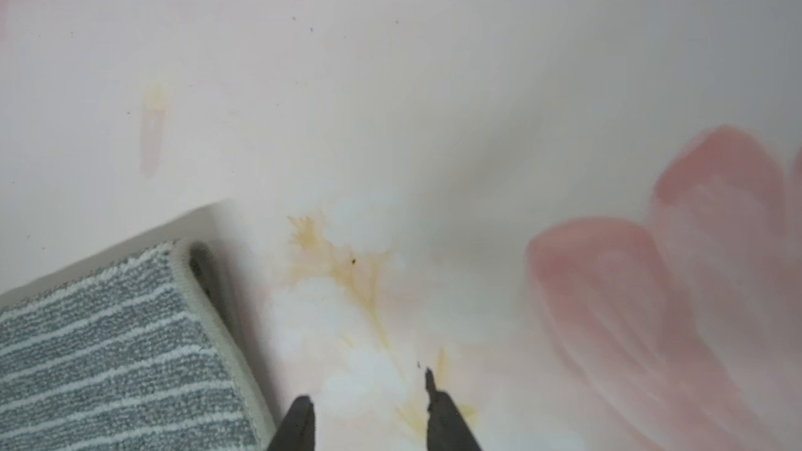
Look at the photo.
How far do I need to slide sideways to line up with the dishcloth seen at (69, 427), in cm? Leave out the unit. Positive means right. -13.3
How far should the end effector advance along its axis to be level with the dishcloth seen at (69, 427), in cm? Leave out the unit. 5.4
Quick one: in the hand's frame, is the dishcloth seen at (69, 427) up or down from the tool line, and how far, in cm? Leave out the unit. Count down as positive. +8.2
